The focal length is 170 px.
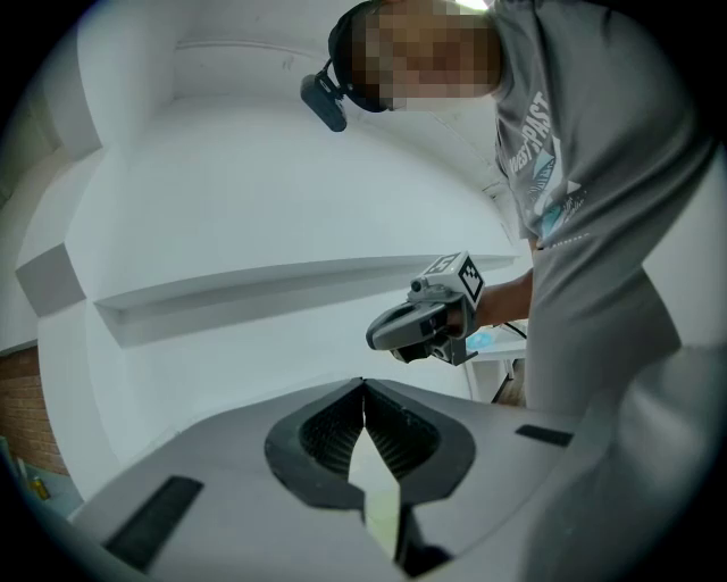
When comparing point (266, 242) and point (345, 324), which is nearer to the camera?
point (266, 242)

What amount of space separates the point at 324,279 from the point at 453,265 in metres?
0.619

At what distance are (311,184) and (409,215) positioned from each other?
0.606 meters

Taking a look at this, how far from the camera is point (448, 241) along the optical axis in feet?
3.806

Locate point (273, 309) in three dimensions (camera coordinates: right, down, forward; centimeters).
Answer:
(-36.9, 7.6, 64.3)

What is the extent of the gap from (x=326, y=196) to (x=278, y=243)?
34.2 centimetres

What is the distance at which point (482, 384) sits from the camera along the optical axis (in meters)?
1.091

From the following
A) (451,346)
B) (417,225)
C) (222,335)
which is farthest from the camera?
(417,225)

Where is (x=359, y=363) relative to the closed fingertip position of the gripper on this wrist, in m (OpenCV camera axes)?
(-0.031, 0.271, 0.627)

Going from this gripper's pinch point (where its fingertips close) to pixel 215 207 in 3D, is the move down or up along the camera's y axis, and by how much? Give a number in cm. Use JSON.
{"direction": "up", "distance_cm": 36.4}

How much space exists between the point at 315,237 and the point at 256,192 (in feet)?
1.023

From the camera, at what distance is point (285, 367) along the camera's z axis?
611mm

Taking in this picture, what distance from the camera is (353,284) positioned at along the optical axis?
819 millimetres

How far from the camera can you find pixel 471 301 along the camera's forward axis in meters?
0.211

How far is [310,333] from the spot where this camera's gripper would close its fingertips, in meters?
0.629

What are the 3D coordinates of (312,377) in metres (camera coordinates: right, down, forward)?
(-0.209, 0.353, 0.636)

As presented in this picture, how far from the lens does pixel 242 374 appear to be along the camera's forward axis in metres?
0.531

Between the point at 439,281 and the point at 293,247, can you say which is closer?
the point at 439,281

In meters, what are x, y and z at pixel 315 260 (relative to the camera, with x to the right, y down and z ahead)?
(-0.188, -0.115, 0.632)

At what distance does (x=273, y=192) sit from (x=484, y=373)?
1.785 m

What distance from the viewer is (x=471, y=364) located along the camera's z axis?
1056 millimetres

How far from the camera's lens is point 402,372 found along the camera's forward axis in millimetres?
828

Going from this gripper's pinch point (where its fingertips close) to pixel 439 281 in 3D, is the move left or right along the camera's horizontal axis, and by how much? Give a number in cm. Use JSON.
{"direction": "right", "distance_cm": 10.0}

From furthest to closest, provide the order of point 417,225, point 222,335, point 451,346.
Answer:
point 417,225 > point 222,335 > point 451,346

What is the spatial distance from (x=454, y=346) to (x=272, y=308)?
25.81 inches

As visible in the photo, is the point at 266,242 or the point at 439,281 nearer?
the point at 439,281

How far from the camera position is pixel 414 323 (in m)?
0.197
